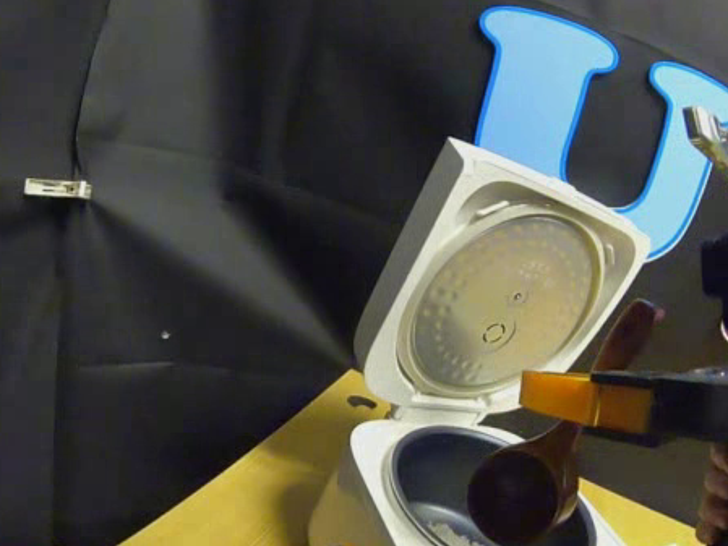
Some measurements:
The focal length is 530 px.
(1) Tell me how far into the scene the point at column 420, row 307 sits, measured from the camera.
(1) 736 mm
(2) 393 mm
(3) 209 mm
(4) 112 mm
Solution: 2
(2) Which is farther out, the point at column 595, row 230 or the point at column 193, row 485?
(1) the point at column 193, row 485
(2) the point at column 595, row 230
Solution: 1
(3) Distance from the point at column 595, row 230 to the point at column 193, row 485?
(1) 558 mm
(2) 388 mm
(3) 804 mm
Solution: 3
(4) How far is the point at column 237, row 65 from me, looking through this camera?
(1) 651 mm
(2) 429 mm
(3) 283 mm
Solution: 1
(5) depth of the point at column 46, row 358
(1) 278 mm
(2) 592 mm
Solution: 2
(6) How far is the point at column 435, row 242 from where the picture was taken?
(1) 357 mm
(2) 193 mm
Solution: 1
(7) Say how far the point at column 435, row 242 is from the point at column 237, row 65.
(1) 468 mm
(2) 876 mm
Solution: 1
